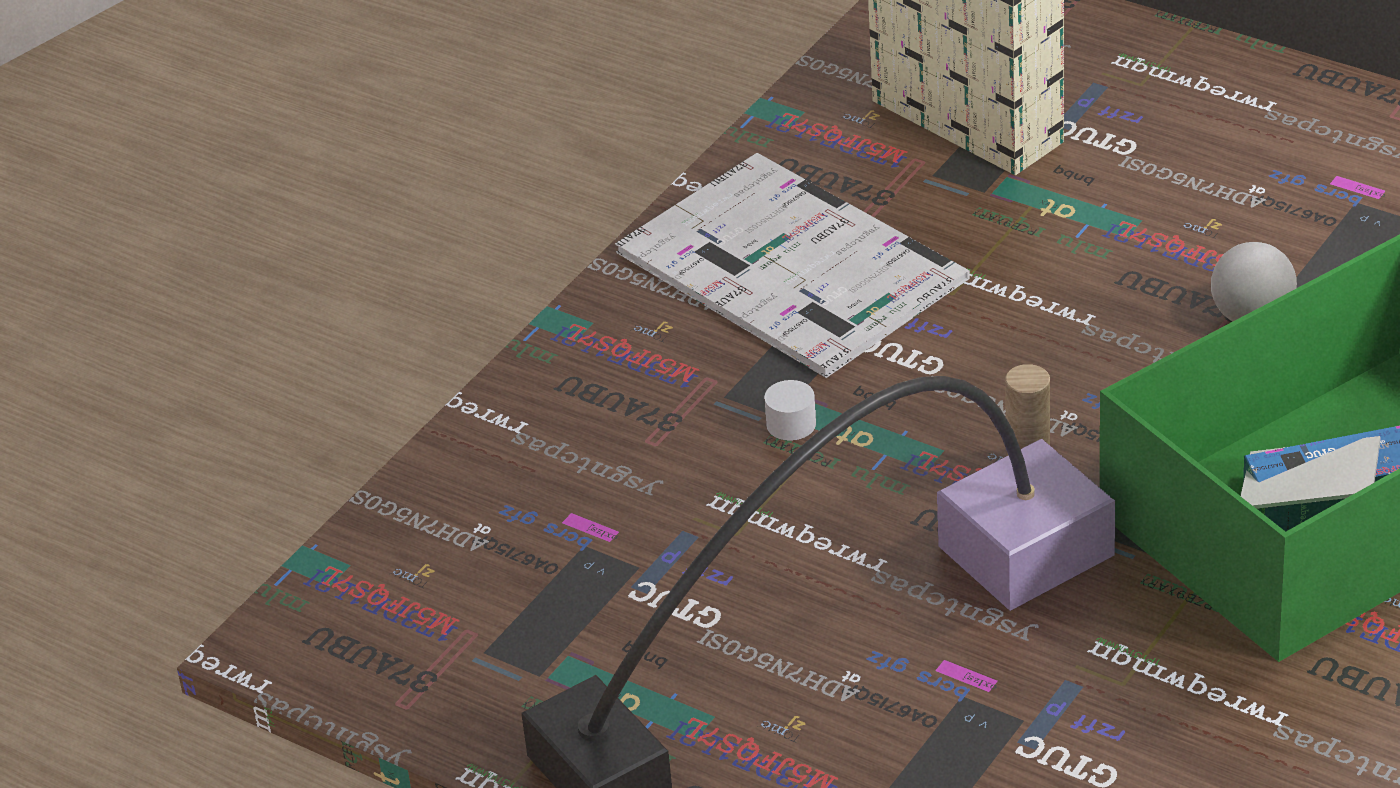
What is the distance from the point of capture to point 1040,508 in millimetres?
2607

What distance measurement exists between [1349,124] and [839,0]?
1842mm

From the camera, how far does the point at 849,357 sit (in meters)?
2.839

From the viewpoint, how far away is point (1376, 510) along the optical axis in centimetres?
252.5

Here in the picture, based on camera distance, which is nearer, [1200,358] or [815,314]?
[1200,358]

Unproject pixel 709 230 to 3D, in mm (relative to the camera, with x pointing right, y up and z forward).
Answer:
(8, 135, 2963)

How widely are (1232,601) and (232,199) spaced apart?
225.1cm

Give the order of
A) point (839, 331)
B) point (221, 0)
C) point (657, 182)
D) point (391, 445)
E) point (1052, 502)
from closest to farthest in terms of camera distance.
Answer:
point (1052, 502) < point (839, 331) < point (391, 445) < point (657, 182) < point (221, 0)

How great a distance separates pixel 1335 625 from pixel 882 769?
13.72 inches

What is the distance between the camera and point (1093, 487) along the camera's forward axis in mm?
2620

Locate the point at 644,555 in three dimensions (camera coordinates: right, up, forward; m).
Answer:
(-0.041, -0.120, 2.682)

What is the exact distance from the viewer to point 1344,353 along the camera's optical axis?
275.3 cm

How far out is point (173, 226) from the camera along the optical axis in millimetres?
4529

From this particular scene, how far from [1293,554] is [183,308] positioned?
2.184 m

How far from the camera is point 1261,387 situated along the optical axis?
271.3 centimetres

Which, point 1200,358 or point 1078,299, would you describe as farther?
point 1078,299

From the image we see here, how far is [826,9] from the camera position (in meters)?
4.799
